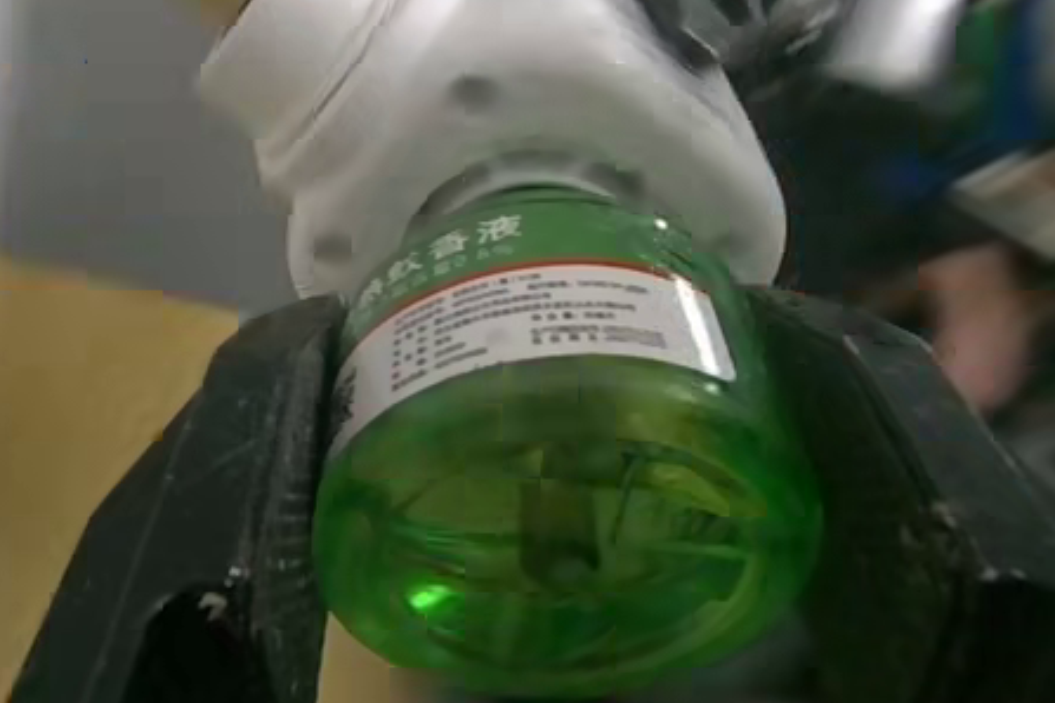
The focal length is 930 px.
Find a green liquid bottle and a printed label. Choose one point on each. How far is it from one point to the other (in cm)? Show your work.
Green liquid bottle: at (572, 510), depth ≈ 7.4 cm
Printed label: at (546, 310), depth ≈ 7.2 cm
Gap in the image plane ≈ 1.6 cm
Depth gap = 7.4 - 7.2 = 0.2 cm
Straight-line distance = √(gap in the image plane² + depth gap²) = √(1.6² + 0.2²) = 1.6 cm
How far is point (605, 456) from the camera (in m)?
0.070
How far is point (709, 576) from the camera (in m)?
0.078
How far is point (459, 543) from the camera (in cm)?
7.6
